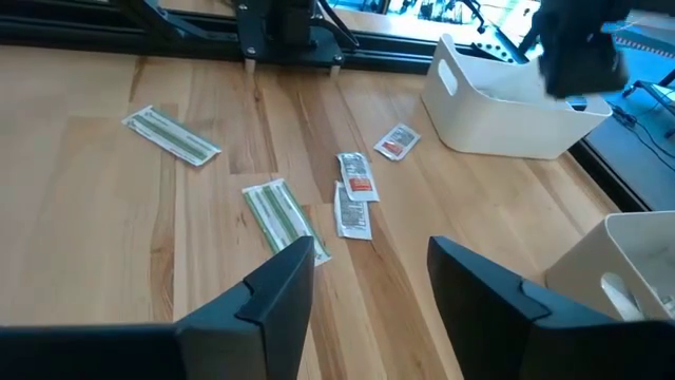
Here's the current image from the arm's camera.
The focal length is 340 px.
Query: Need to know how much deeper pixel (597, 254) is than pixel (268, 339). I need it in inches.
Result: The gap is 7.9 inches.
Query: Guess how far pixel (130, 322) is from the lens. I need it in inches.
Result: It's 8.4 inches away.
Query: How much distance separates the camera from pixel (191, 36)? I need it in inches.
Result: Around 15.0 inches.
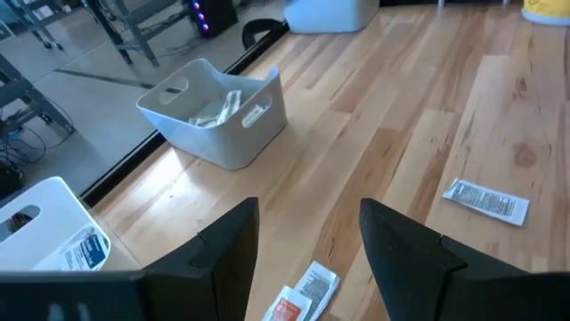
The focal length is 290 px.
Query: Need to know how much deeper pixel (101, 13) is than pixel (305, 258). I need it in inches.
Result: The gap is 129.5 inches.
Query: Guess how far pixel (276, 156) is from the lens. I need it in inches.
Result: It's 15.3 inches away.
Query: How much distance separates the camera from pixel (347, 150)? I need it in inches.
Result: Around 14.2 inches.
